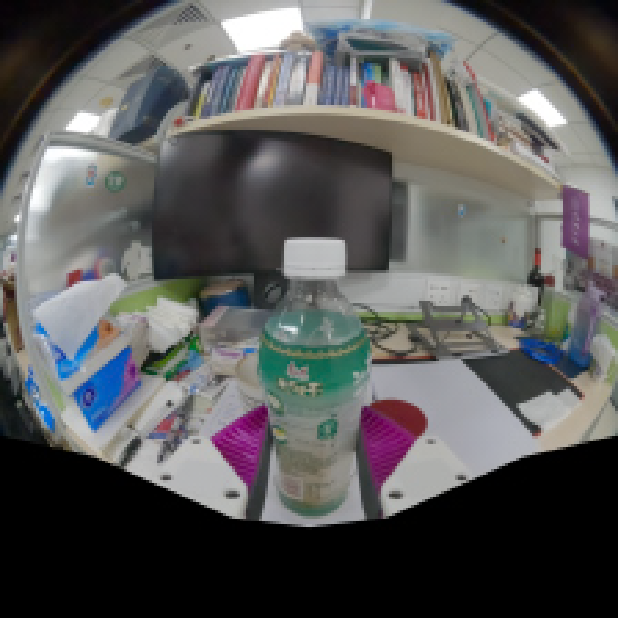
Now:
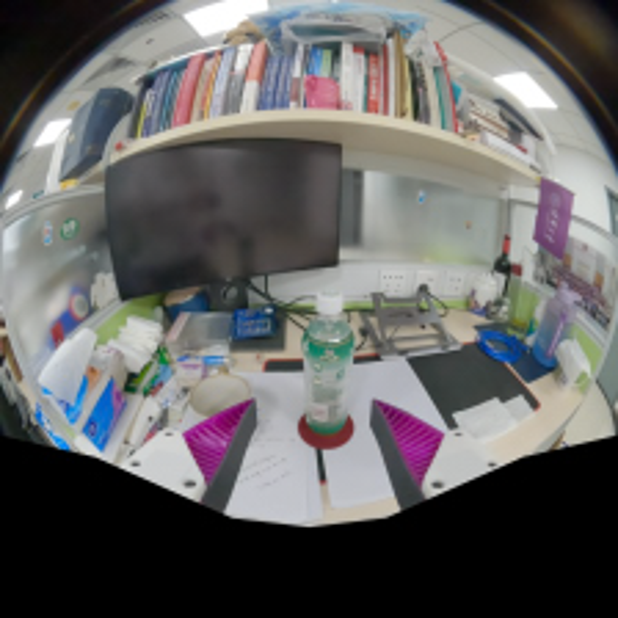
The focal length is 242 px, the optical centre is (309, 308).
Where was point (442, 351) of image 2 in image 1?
[493, 354]
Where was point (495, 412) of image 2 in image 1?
[551, 402]
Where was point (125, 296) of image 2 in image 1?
[159, 276]
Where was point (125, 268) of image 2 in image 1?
[165, 244]
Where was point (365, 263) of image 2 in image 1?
[411, 272]
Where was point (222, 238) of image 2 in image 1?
[275, 227]
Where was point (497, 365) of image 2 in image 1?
[542, 366]
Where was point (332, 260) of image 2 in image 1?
[382, 265]
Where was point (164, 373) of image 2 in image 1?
[193, 361]
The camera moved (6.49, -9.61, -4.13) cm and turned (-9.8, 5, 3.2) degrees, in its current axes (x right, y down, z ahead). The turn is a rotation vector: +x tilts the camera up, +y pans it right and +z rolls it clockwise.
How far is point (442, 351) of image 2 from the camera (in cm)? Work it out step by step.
Same point in image 1: (493, 354)
Lens distortion: too large to triangulate
Depth by eye ≈ 51.0 cm
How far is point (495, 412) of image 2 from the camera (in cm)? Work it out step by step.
Same point in image 1: (551, 402)
Lens distortion: too large to triangulate
Depth by eye ≈ 31.7 cm
